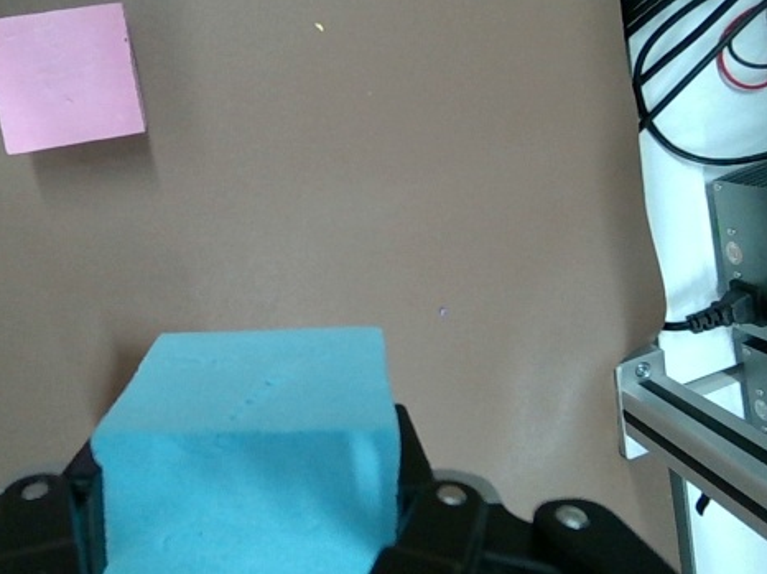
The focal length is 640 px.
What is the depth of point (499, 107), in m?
0.400
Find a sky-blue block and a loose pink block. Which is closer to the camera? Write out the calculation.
Sky-blue block: at (251, 461), depth ≈ 12.0 cm
Loose pink block: at (63, 78), depth ≈ 28.5 cm
Compare the depths: 12.0 < 28.5
Closer: sky-blue block
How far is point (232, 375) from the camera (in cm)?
14.5
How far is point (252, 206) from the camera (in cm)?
37.7
